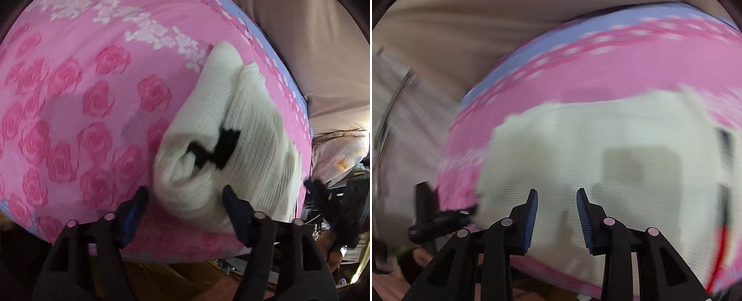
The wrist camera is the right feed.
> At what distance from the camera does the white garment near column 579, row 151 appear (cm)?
about 23.2 cm
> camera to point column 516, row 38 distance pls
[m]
about 0.533 m
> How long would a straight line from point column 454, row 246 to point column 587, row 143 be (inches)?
about 8.4 in
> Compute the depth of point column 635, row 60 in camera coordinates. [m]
about 0.231 m
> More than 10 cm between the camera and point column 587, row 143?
yes
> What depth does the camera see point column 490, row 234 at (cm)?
about 6.2 cm
